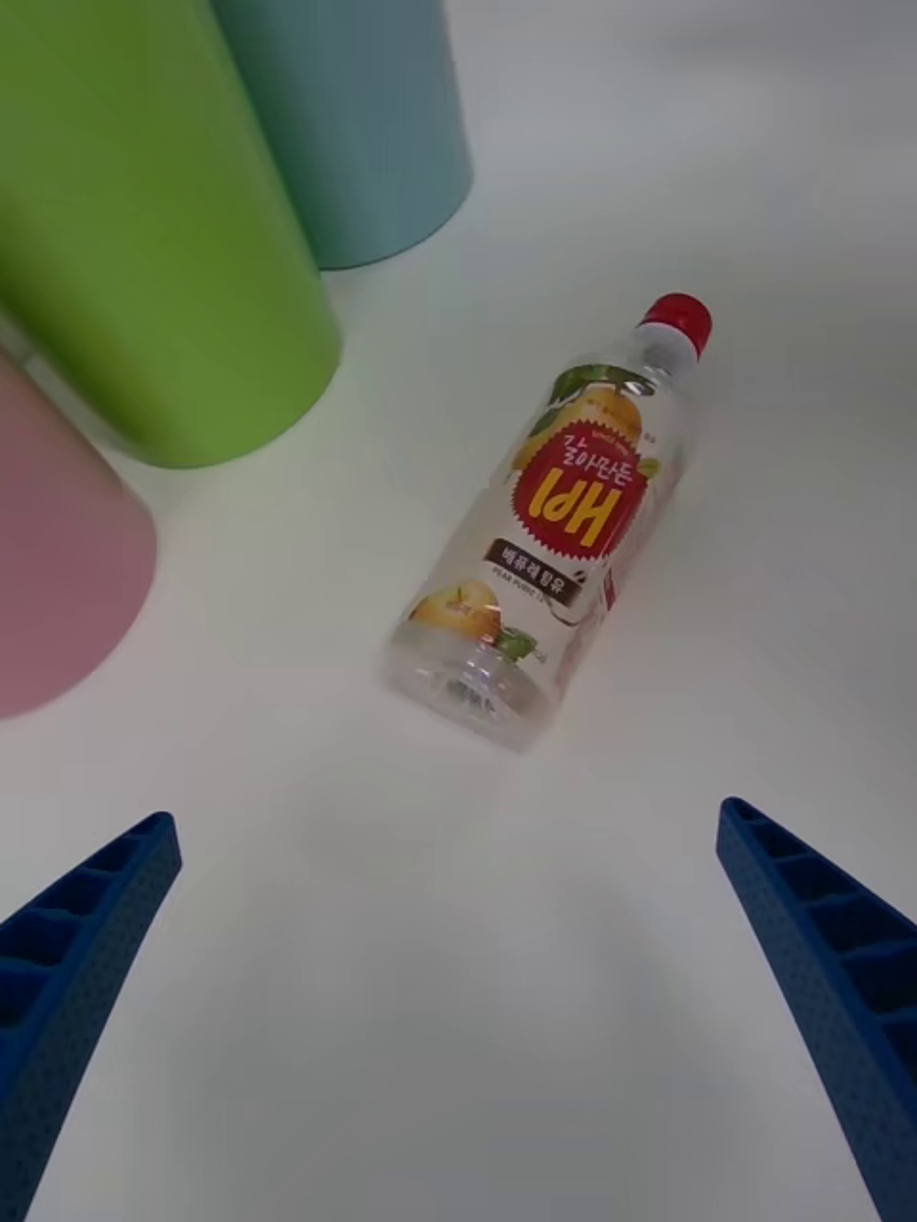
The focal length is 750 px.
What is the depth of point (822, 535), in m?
0.301
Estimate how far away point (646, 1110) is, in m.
0.223
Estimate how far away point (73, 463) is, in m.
0.341
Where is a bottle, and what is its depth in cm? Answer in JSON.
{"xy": [507, 617], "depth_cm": 25.7}
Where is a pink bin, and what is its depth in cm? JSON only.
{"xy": [75, 558], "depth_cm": 33.7}
